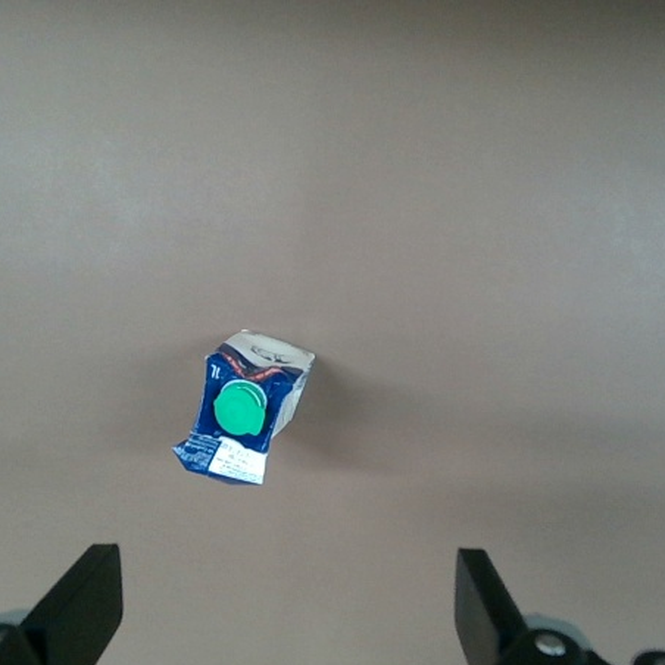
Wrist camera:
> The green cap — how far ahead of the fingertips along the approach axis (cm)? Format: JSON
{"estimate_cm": 19.8}
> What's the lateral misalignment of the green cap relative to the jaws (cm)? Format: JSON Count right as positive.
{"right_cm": -4.4}
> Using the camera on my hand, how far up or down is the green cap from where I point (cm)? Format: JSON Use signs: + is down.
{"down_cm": -0.8}
